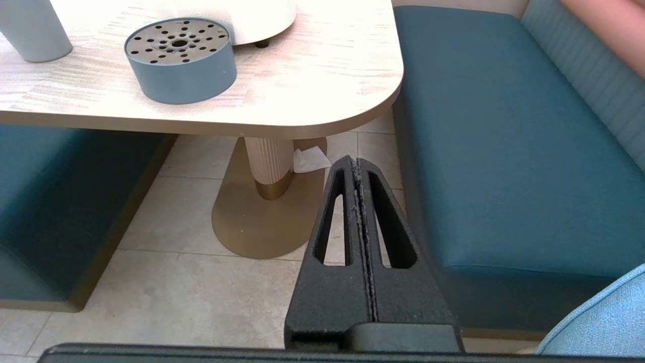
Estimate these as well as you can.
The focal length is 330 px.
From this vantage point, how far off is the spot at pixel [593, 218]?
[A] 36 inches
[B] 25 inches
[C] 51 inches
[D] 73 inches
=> B
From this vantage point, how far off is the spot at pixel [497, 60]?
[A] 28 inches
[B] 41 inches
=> B
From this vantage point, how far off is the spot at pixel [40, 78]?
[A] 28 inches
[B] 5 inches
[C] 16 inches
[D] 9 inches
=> C
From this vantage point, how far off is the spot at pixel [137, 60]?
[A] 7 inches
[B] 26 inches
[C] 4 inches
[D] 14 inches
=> D
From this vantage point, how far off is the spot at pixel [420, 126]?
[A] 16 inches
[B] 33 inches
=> B
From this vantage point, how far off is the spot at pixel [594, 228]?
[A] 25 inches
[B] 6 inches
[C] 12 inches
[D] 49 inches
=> A
